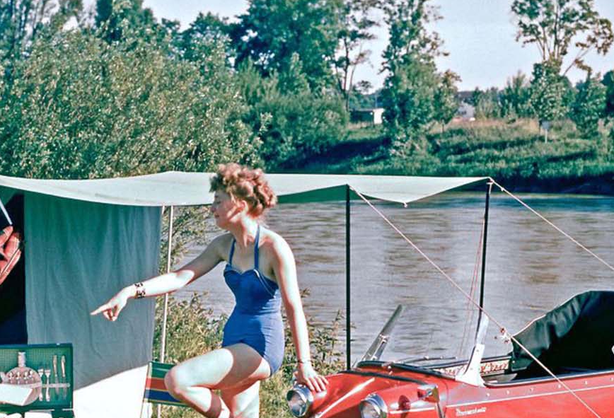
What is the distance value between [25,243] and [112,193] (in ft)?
2.38

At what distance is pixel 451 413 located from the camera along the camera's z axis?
190 inches

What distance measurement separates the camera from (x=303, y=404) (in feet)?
16.0

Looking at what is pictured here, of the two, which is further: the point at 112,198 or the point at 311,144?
the point at 311,144

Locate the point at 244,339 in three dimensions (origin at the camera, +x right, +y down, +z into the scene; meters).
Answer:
(-0.27, 0.56, 5.00)

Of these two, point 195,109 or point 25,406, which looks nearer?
point 25,406

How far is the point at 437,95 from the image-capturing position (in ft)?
172

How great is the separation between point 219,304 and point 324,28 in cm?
5747

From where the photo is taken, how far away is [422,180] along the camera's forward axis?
20.8ft

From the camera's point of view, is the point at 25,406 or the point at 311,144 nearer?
the point at 25,406

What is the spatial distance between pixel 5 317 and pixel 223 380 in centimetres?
239

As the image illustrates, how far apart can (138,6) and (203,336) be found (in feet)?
201

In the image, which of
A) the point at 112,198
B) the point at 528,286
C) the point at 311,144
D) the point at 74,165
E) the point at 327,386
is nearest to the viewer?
the point at 327,386

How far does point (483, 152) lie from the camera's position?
1912 inches

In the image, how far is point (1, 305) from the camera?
6826 mm

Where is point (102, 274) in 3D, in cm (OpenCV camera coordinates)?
(-123, 39, 694)

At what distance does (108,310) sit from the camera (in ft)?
15.8

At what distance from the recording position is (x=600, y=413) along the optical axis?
5364 millimetres

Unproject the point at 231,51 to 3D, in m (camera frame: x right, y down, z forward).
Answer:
(-1.04, -2.15, 16.02)

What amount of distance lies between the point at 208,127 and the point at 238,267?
9054 millimetres

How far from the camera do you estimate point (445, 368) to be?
5.36 meters

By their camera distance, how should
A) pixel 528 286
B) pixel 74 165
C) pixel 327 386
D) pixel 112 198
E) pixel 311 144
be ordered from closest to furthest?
pixel 327 386
pixel 112 198
pixel 74 165
pixel 528 286
pixel 311 144

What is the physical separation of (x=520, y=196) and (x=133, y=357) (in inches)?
1385
